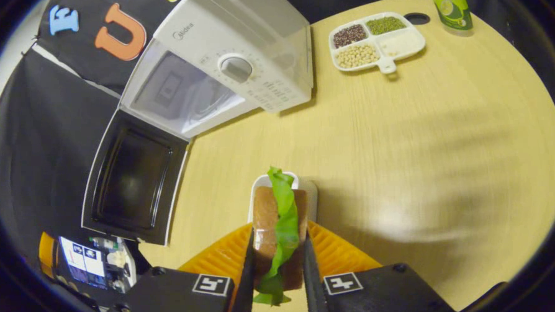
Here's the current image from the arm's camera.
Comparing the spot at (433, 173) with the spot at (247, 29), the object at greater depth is the spot at (247, 29).
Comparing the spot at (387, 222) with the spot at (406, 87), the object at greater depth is the spot at (406, 87).
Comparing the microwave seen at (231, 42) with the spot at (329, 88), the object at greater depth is the spot at (329, 88).
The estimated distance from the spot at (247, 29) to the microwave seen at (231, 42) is 1.1 inches.
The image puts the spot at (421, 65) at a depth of 7.3 inches.
